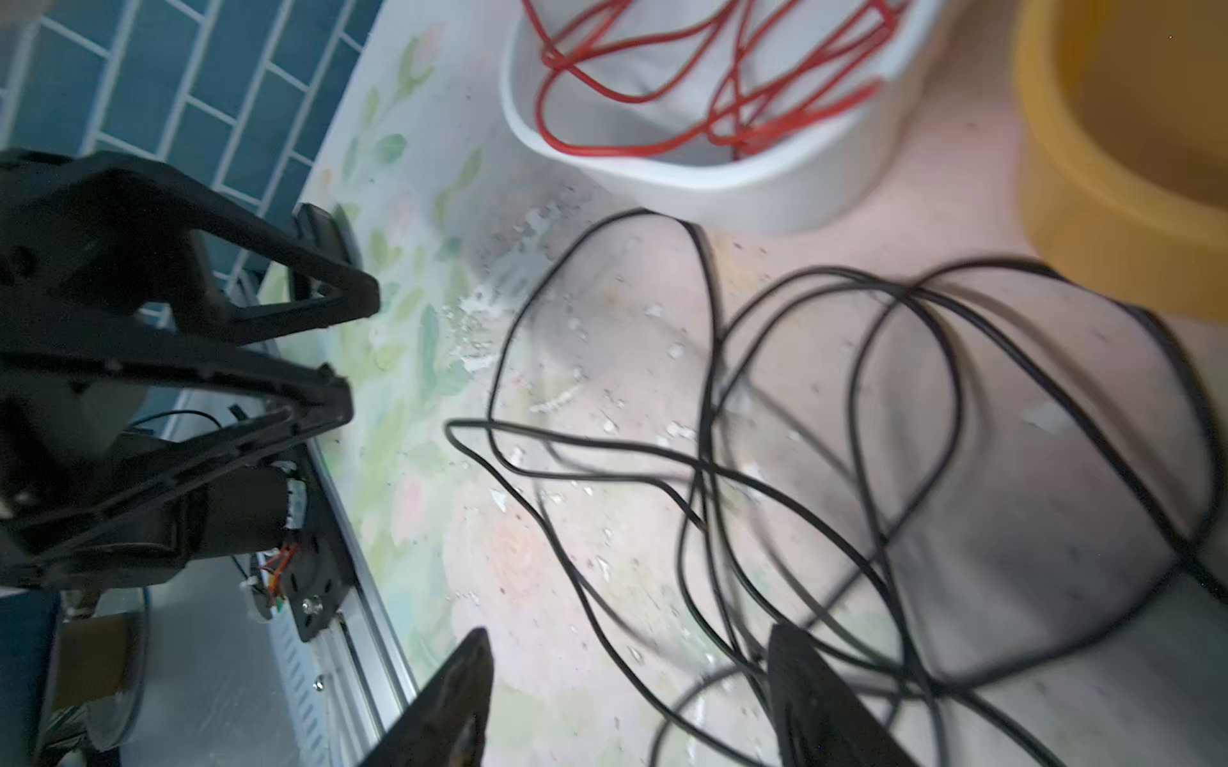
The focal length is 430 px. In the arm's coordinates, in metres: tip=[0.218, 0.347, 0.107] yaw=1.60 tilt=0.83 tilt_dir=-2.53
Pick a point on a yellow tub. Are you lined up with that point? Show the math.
Yellow tub: pixel (1119, 65)
Spot straight below the gripper: (741, 578)
Gap right in the picture ≈ 0.126 m
Gap up in the picture ≈ 0.149 m
Picture right, in the arm's axes = (cos(yaw), sin(yaw)) = (cos(1.60), sin(1.60)) = (-0.029, 1.000)
Picture up, in the arm's axes = (-sin(yaw), cos(yaw)) = (-1.000, -0.029)
Move = gap right × picture right + gap up × picture up = 0.126 × (-0.029, 1.000) + 0.149 × (-1.000, -0.029) = (-0.153, 0.122) m
Goal = tip + move = (0.218, 0.347) + (-0.153, 0.122) = (0.065, 0.469) m
Length of the move = √((-0.153)² + 0.122²) = 0.196 m
Lined up (within 0.02 m)? 0.196 ≥ 0.02, so no
